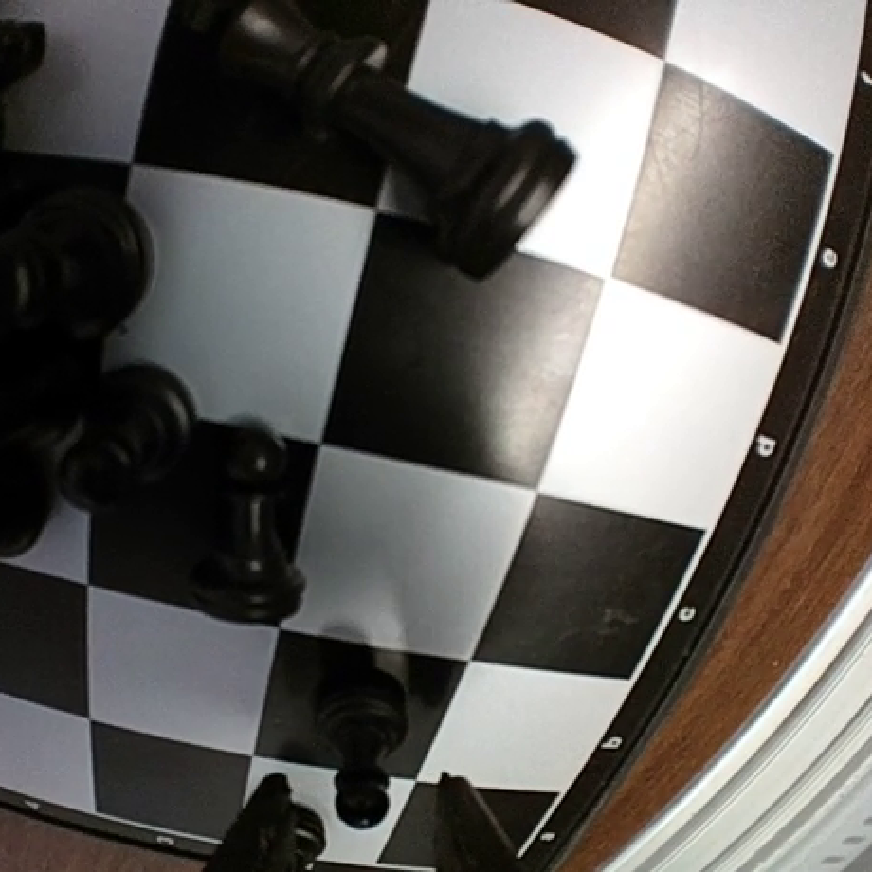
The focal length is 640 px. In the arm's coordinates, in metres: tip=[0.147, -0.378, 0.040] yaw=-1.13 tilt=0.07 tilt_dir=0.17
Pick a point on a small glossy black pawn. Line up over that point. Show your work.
Small glossy black pawn: at (139, 417)
Spot straight below the gripper: (367, 804)
Error right in the image ≈ -0.028 m
Error up in the image ≈ 0.062 m
Image right, in the arm's axes = (cos(yaw), sin(yaw)) = (cos(-1.13), sin(-1.13)) = (0.427, -0.904)
Image up, in the arm's axes = (-sin(yaw), cos(yaw)) = (0.904, 0.427)
Move = error right * image right + error up * image up = -0.028 * (0.427, -0.904) + 0.062 * (0.904, 0.427) = (0.044, 0.052) m
Goal = tip + move = (0.147, -0.378) + (0.044, 0.052) = (0.191, -0.326) m
Distance to move = sqrt(0.044^2 + 0.052^2) = 0.068 m
Lined up before moving (within 0.02 m)? 0.068 >= 0.02, so no
